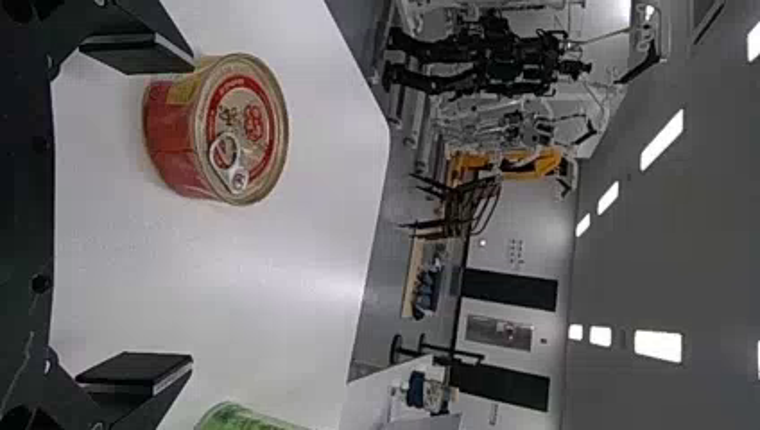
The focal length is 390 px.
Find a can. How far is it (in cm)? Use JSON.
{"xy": [215, 129], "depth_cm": 18.6}
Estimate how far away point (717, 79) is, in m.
3.694
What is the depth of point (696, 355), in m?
3.454
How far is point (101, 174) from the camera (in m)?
0.177
